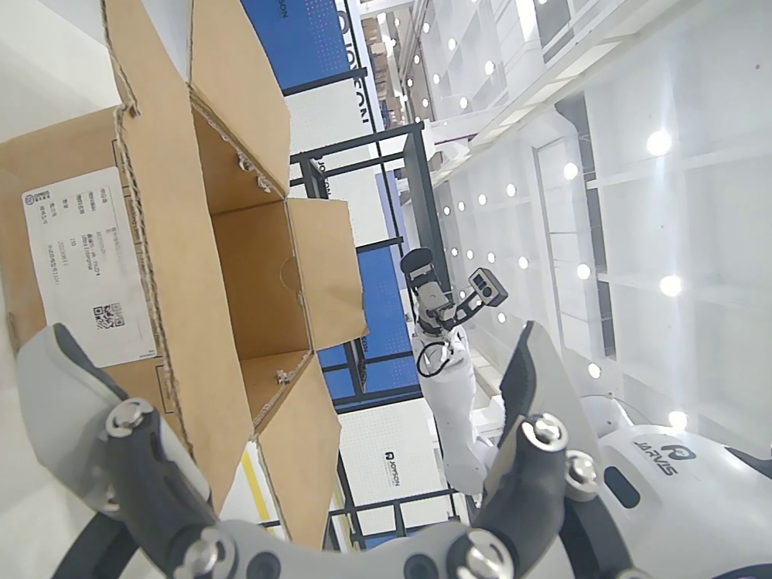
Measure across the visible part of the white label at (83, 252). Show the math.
Physical size ~ 12.7 cm
Edge pixels: (67, 180), (108, 365)
Apparent size = sqrt((108 - 67)**2 + (365 - 180)**2) = 189 px
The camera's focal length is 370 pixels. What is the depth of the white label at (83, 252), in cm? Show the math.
Distance = focal length * physical size / apparent size = 370 * 12.7 / 189 = 24.9 cm
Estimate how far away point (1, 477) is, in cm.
21.3
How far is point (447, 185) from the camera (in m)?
7.016
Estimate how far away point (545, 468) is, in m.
0.074
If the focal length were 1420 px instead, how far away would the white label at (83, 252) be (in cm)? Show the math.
Distance = focal length * physical size / apparent size = 1420 * 12.7 / 189 = 95.4 cm
